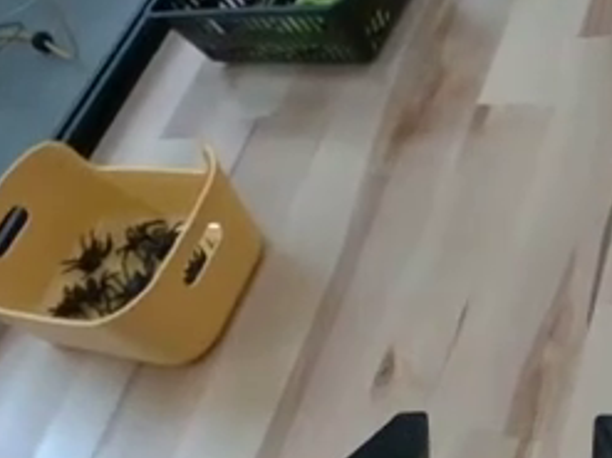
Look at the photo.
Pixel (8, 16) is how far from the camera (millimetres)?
Pixel (8, 16) appears at a camera distance of 3097 millimetres.
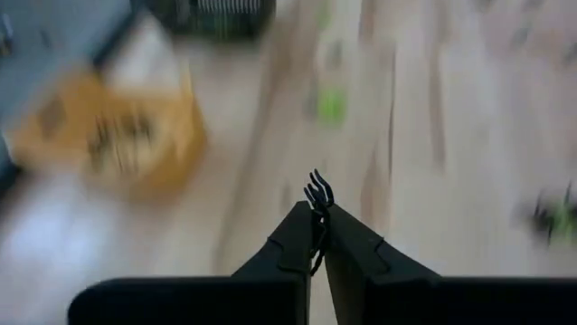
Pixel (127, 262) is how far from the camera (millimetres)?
Pixel (127, 262) appears at a camera distance of 238 millimetres.
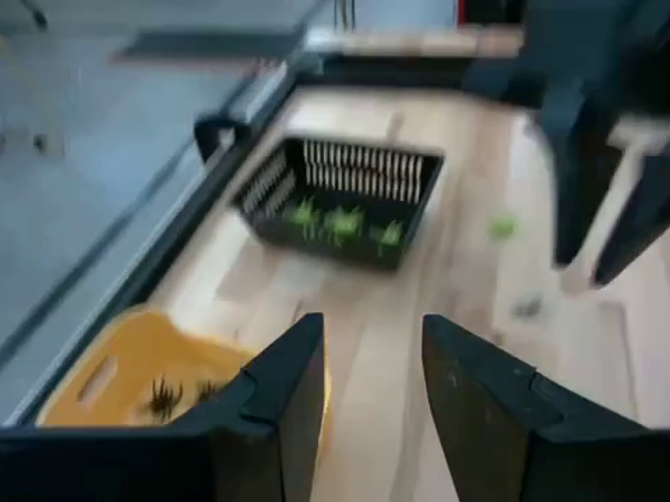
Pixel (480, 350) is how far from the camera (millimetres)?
Pixel (480, 350) appears at a camera distance of 83 millimetres.
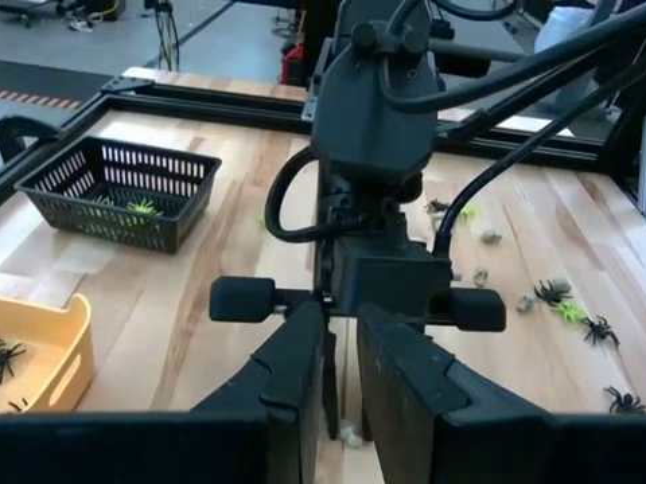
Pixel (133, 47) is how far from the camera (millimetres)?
Pixel (133, 47) appears at a camera distance of 3197 millimetres.
